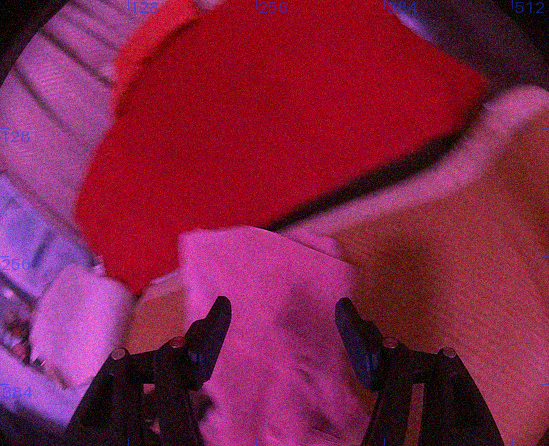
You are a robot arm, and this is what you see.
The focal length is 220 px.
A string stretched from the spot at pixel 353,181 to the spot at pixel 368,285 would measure 198 mm.
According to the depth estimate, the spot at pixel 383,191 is 307 mm from the camera.
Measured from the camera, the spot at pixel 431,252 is 209 mm away.
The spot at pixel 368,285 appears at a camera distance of 236 mm.
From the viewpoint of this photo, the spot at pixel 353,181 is 364 mm away.
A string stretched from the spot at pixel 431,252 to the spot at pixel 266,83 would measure 413 mm.
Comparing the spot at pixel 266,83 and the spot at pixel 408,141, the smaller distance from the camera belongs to the spot at pixel 408,141.
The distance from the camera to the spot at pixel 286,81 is 366 mm.
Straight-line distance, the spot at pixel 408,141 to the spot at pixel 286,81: 258 mm.
